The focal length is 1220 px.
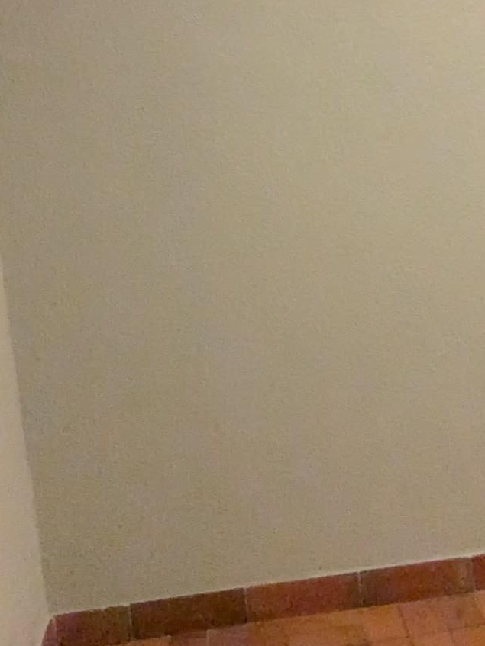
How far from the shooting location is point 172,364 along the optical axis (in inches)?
125

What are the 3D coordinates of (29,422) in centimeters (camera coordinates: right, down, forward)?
(-54, 25, 317)

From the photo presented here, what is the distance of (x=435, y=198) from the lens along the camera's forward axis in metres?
3.09

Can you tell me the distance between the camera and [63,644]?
3217 mm

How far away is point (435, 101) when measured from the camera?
3.04 metres

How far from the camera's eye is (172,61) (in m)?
3.00

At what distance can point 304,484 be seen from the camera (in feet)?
10.7

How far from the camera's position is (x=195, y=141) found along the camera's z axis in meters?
3.05

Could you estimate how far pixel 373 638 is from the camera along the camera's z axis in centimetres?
308

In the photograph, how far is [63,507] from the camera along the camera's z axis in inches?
127
